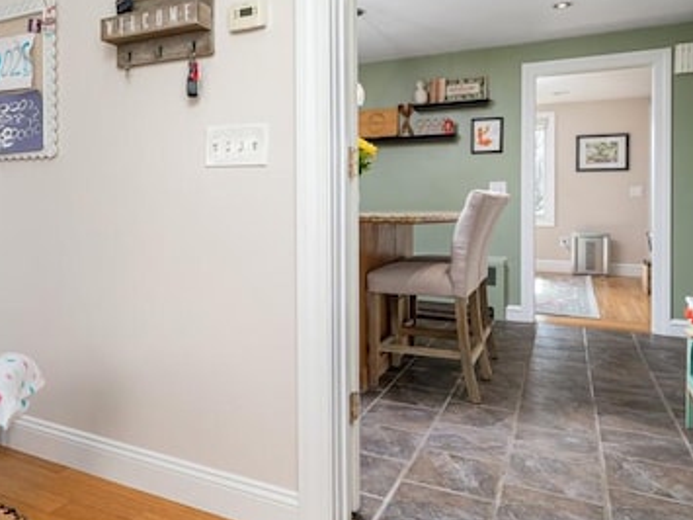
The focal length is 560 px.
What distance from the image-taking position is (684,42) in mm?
4633

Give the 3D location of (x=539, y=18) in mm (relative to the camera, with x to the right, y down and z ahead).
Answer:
(1409, -1823, 4398)

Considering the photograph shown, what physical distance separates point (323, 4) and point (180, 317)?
103 cm

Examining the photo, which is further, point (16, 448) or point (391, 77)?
point (391, 77)

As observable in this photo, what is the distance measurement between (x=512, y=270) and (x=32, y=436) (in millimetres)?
4137

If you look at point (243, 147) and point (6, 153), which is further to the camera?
point (6, 153)

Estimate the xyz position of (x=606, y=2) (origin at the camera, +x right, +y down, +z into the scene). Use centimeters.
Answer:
(173, -177, 408)

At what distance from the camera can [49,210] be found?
6.25ft

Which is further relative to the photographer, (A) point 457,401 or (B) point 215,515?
(A) point 457,401

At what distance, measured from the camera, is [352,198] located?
168 centimetres

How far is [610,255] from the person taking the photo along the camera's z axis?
8.30 metres

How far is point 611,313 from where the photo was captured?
5538 millimetres

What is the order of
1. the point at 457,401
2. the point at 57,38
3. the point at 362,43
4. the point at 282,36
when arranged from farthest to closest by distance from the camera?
the point at 362,43 > the point at 457,401 > the point at 57,38 > the point at 282,36

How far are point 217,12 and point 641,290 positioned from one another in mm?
6553

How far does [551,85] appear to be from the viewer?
6.99m

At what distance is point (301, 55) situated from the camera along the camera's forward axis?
1.51 metres

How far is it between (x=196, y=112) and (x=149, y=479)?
1.21 metres

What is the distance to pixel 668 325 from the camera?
477 centimetres

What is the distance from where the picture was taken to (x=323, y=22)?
149cm

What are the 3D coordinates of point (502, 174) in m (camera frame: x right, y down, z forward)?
(1.32, -0.77, 5.24)

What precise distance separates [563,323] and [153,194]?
162 inches

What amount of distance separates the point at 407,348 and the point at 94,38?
7.02ft

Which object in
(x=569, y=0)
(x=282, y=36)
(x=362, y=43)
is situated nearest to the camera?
(x=282, y=36)
